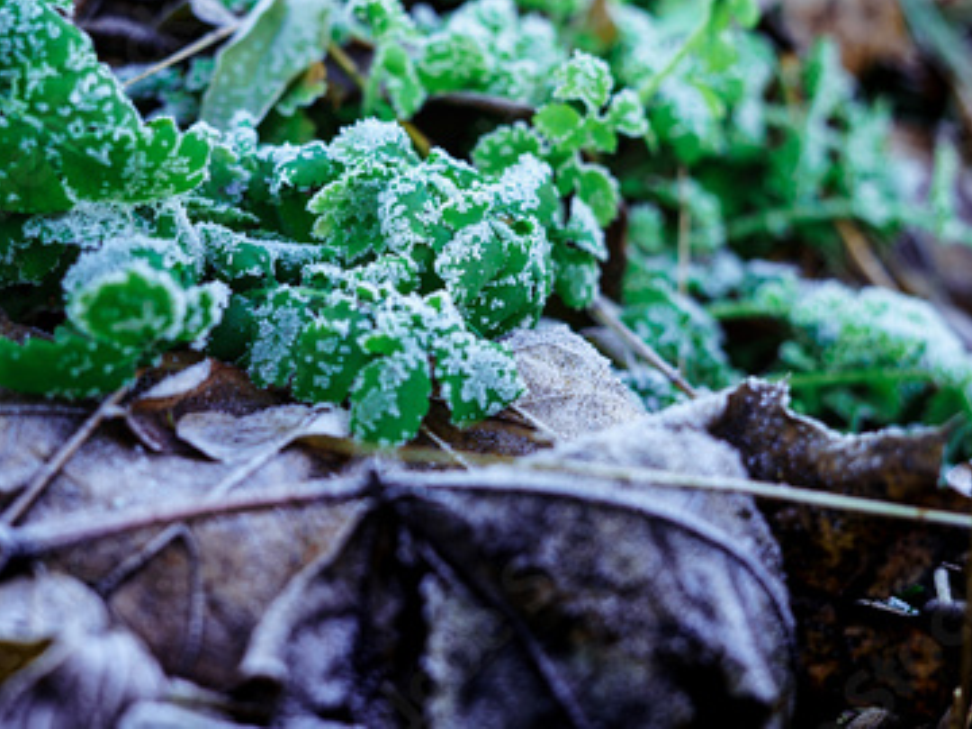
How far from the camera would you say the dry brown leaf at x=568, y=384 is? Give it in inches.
10.8 inches
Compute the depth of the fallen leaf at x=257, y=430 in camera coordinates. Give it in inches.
9.9 inches
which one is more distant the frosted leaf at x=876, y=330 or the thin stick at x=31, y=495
the frosted leaf
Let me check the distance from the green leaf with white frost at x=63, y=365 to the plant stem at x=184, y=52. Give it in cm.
10.6 centimeters
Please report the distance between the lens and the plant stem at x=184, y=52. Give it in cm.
32.0 centimeters
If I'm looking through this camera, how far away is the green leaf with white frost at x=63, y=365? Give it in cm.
23.8 centimeters
